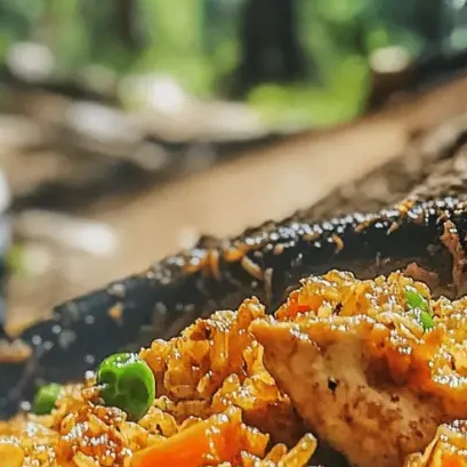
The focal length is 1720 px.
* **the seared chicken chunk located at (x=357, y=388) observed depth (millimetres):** 212
